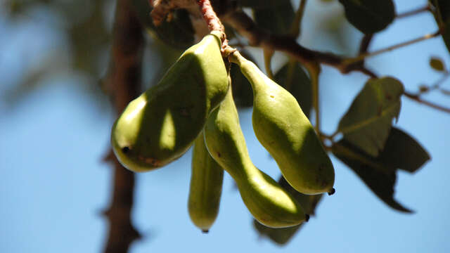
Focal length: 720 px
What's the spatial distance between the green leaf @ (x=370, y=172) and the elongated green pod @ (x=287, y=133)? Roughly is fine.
Looks like 6 inches.

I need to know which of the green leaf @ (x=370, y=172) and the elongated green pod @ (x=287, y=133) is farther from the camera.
The green leaf is more distant.

